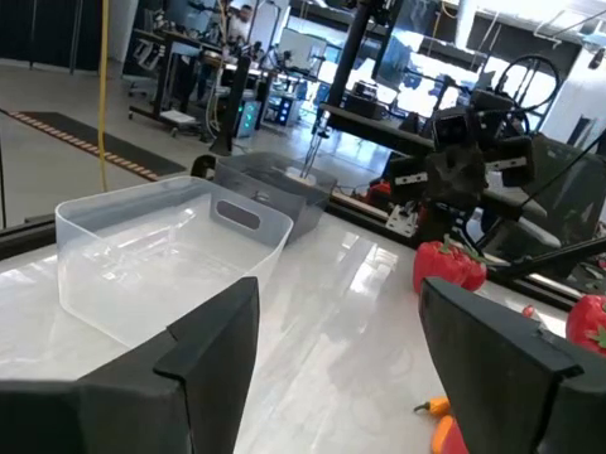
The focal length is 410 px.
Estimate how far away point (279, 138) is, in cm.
388.3
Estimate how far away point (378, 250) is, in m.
0.627
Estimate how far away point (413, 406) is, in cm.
33.6
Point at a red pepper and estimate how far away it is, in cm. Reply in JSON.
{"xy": [438, 264], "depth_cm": 54.3}
